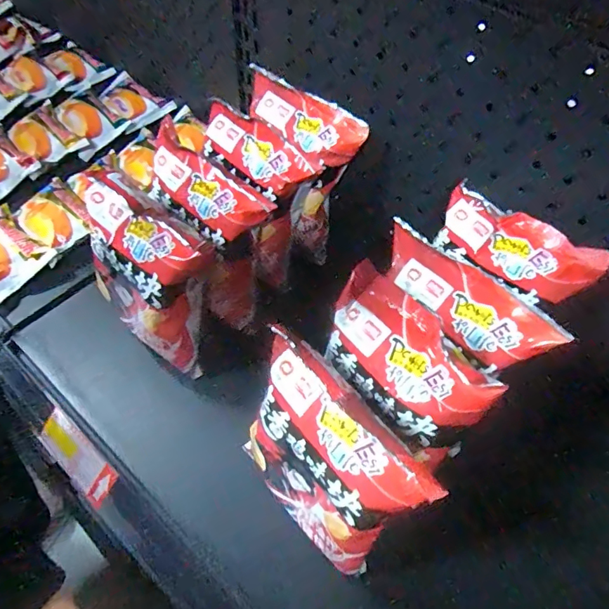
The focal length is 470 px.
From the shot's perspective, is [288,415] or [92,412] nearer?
[288,415]

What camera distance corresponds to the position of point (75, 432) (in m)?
0.423

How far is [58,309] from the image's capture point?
0.474m

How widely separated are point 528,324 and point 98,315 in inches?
15.67

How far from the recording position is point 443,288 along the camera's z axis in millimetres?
337

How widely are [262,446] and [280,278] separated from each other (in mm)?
200

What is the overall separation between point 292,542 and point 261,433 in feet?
0.924

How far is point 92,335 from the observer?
484 mm

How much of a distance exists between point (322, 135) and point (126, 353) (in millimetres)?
295

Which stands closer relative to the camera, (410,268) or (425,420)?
(425,420)

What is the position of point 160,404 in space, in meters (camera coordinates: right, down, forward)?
(-0.152, 0.106, 0.498)

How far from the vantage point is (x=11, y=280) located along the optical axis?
1.532 ft

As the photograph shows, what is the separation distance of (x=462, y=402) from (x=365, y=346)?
0.229 feet

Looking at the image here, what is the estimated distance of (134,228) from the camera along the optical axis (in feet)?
1.157

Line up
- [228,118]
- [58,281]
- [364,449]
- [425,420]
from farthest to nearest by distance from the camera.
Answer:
[58,281], [228,118], [425,420], [364,449]

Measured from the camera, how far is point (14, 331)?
18.17 inches

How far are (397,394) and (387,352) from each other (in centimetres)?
2.7

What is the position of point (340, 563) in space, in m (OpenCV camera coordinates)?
(0.025, 0.180, 0.328)

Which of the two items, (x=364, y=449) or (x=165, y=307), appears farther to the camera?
(x=165, y=307)

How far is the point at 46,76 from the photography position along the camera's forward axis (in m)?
0.628

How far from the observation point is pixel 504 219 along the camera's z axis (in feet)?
1.188

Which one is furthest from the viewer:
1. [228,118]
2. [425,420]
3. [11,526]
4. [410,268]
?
[11,526]

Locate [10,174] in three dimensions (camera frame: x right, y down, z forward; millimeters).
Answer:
(-335, -148, 537)
